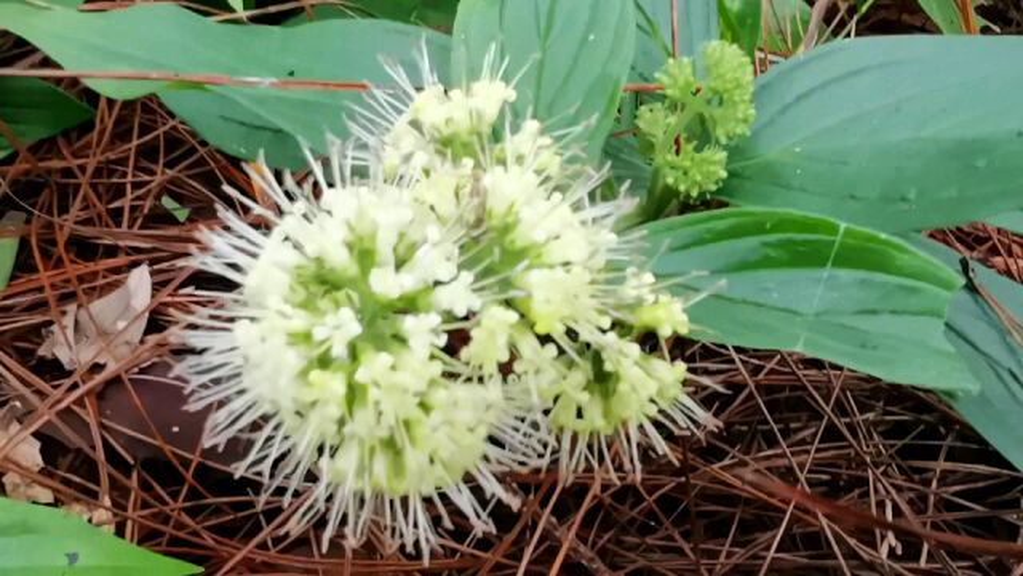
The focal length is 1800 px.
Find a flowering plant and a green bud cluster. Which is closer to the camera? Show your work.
Flowering plant: pixel (433, 316), depth ≈ 30.3 cm
Green bud cluster: pixel (697, 119), depth ≈ 38.6 cm
Comparison: 30.3 < 38.6
Closer to the camera: flowering plant
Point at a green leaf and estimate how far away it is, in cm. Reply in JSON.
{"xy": [814, 292], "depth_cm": 34.5}
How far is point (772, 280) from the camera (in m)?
0.349
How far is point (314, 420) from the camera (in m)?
0.305
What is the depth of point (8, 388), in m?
0.427
